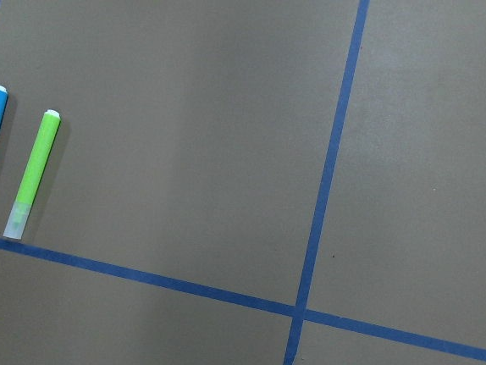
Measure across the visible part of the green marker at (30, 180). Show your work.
Real size ≈ 13.2 cm
Edge pixels: (11, 238), (54, 111)
Apparent size = √((54 − 11)² + (238 − 111)²) = 134 px
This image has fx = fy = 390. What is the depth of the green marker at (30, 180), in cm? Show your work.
Distance from the camera = focal length × real size ÷ apparent size = 390 × 13.2 ÷ 134 = 38.4 cm
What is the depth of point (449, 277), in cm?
35.8
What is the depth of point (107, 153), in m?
0.397
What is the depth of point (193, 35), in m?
0.415
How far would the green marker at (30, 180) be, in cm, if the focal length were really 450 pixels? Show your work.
Distance from the camera = focal length × real size ÷ apparent size = 450 × 13.2 ÷ 134 = 44.3 cm
